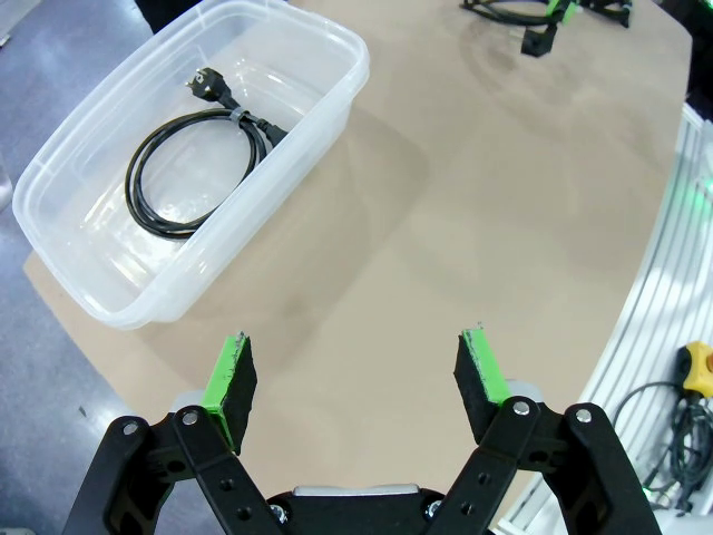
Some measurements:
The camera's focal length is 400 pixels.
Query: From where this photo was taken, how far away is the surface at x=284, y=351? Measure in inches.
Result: 14.4 in
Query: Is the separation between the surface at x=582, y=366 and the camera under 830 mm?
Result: yes
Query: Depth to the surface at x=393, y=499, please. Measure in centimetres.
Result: 7.7 cm
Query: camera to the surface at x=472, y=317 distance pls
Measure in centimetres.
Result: 38.3 cm
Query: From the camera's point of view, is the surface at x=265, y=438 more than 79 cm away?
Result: no
